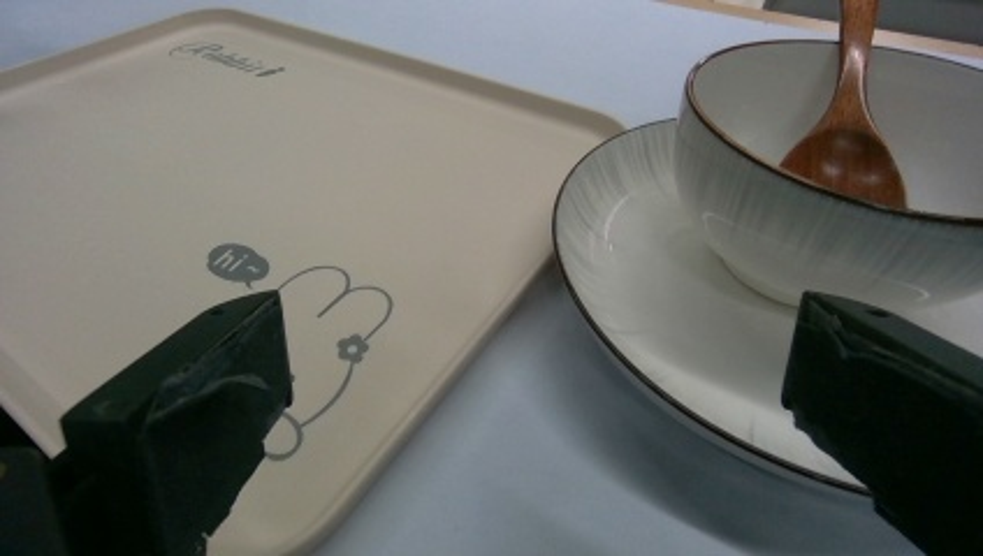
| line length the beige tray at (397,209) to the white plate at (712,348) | 14.9 cm |
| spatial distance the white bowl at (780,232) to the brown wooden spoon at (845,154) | 6.5 cm |
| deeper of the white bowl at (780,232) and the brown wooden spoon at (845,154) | the brown wooden spoon |
